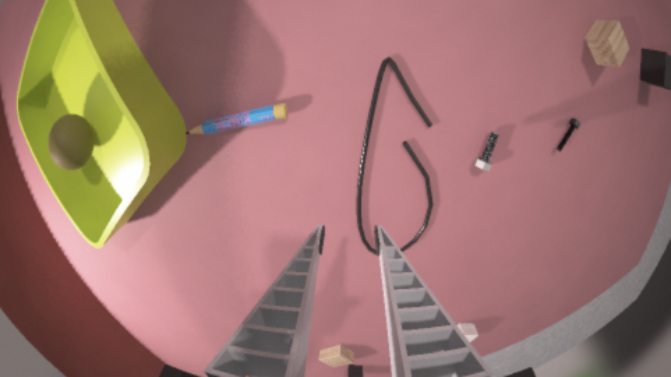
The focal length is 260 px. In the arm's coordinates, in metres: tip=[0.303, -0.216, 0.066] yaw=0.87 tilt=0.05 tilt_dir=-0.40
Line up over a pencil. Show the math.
Pencil: pixel (242, 119)
Spot straight below the gripper: (348, 175)
Error right in the picture: about -0.075 m
Error up in the picture: about 0.048 m
Picture right, in the arm's axes = (cos(yaw), sin(yaw)) = (cos(0.87), sin(0.87)) = (0.645, 0.764)
Picture up, in the arm's axes = (-sin(yaw), cos(yaw)) = (-0.764, 0.645)
Move = error right * picture right + error up * picture up = -0.075 * (0.645, 0.764) + 0.048 * (-0.764, 0.645) = (-0.085, -0.026) m
Target = tip + move = (0.303, -0.216) + (-0.085, -0.026) = (0.218, -0.242) m
Distance to move = sqrt((-0.085)^2 + (-0.026)^2) = 0.089 m
Lined up already (within 0.02 m)? 0.089 >= 0.02, so no
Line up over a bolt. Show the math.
Bolt: pixel (487, 152)
Spot straight below the gripper: (348, 175)
Error right in the picture: about 0.107 m
Error up in the picture: about 0.022 m
Picture right, in the arm's axes = (cos(yaw), sin(yaw)) = (cos(0.87), sin(0.87)) = (0.645, 0.764)
Picture up, in the arm's axes = (-sin(yaw), cos(yaw)) = (-0.764, 0.645)
Move = error right * picture right + error up * picture up = 0.107 * (0.645, 0.764) + 0.022 * (-0.764, 0.645) = (0.052, 0.096) m
Target = tip + move = (0.303, -0.216) + (0.052, 0.096) = (0.355, -0.120) m
Distance to move = sqrt(0.052^2 + 0.096^2) = 0.109 m
Lined up already (within 0.02 m)? 0.109 >= 0.02, so no
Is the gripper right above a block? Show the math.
Block: pixel (604, 43)
Spot straight below the gripper: (348, 175)
Error right in the picture: about 0.222 m
Error up in the picture: about 0.131 m
Picture right, in the arm's axes = (cos(yaw), sin(yaw)) = (cos(0.87), sin(0.87)) = (0.645, 0.764)
Picture up, in the arm's axes = (-sin(yaw), cos(yaw)) = (-0.764, 0.645)
Move = error right * picture right + error up * picture up = 0.222 * (0.645, 0.764) + 0.131 * (-0.764, 0.645) = (0.043, 0.254) m
Target = tip + move = (0.303, -0.216) + (0.043, 0.254) = (0.346, 0.038) m
Distance to move = sqrt(0.043^2 + 0.254^2) = 0.258 m
Lined up (within 0.02 m)? 0.258 >= 0.02, so no
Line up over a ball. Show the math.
Ball: pixel (71, 141)
Spot straight below the gripper: (348, 175)
Error right in the picture: about -0.252 m
Error up in the picture: about 0.049 m
Picture right, in the arm's axes = (cos(yaw), sin(yaw)) = (cos(0.87), sin(0.87)) = (0.645, 0.764)
Picture up, in the arm's axes = (-sin(yaw), cos(yaw)) = (-0.764, 0.645)
Move = error right * picture right + error up * picture up = -0.252 * (0.645, 0.764) + 0.049 * (-0.764, 0.645) = (-0.200, -0.161) m
Target = tip + move = (0.303, -0.216) + (-0.200, -0.161) = (0.103, -0.377) m
Distance to move = sqrt((-0.200)^2 + (-0.161)^2) = 0.257 m
Lined up already (within 0.02 m)? 0.257 >= 0.02, so no
